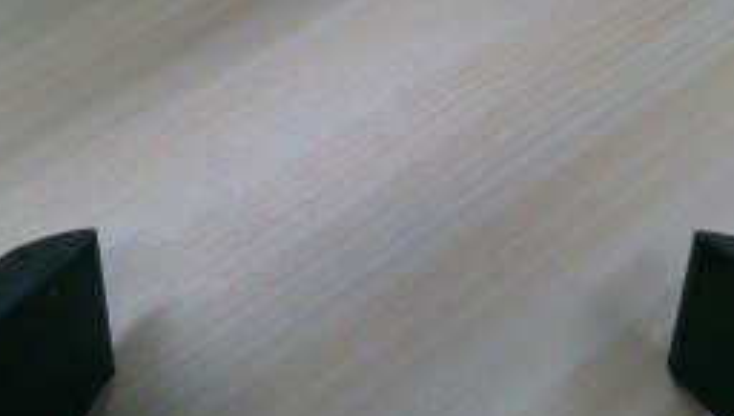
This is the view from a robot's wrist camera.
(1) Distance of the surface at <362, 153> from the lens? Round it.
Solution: 0.12 metres
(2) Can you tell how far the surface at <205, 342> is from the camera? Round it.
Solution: 0.10 metres
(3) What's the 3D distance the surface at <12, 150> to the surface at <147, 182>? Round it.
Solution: 0.03 metres
